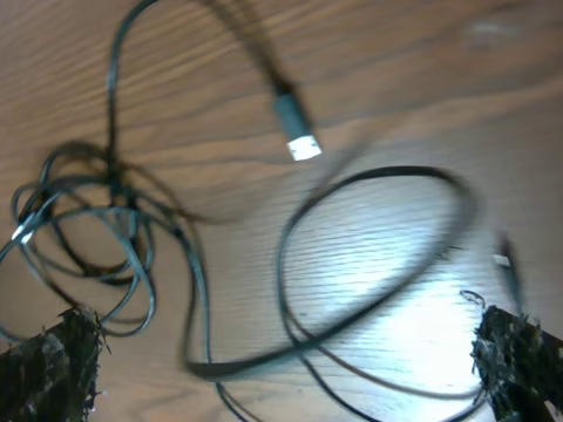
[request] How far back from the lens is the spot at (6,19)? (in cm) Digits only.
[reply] 27.9
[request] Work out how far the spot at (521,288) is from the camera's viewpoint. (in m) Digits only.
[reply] 0.215
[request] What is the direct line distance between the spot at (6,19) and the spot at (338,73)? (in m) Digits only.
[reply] 0.256
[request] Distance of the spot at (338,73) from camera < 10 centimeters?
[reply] no
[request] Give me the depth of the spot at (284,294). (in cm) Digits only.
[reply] 27.5
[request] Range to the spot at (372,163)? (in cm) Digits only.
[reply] 22.1
